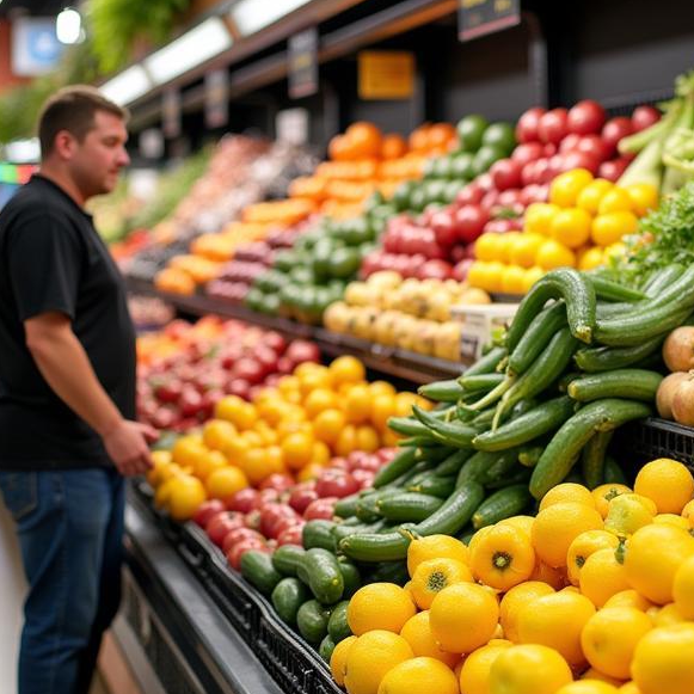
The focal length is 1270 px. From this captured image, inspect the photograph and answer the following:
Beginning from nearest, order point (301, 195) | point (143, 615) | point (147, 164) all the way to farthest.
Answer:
point (143, 615)
point (301, 195)
point (147, 164)

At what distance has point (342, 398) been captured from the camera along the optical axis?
4.58 metres

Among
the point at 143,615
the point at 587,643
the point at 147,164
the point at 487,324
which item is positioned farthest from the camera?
the point at 147,164

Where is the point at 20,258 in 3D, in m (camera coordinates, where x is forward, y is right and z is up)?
(3.47, -0.87, 0.24)

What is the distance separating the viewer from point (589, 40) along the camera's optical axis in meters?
4.75

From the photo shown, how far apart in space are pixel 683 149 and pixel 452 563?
5.84 ft

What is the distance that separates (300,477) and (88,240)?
43.8 inches

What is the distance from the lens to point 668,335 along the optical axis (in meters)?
2.65

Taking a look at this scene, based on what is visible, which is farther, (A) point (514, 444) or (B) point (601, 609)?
(A) point (514, 444)

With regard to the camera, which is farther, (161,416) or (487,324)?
(161,416)

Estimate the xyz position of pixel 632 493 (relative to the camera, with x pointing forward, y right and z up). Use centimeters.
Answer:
(228, 52, -27)

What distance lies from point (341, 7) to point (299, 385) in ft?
4.65

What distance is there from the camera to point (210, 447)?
4414mm

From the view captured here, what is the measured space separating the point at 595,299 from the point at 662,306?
0.14 metres

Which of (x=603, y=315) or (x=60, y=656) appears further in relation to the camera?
(x=60, y=656)

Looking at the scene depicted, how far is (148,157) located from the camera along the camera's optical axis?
12969 mm

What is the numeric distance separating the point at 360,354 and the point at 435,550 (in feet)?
7.76

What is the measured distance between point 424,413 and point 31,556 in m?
1.34

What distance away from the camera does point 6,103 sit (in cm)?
1653

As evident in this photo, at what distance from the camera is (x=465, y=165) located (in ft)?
17.2

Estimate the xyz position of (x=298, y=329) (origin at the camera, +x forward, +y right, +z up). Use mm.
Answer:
(5363, -204, 75)

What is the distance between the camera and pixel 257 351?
221 inches

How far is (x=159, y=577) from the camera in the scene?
373 centimetres
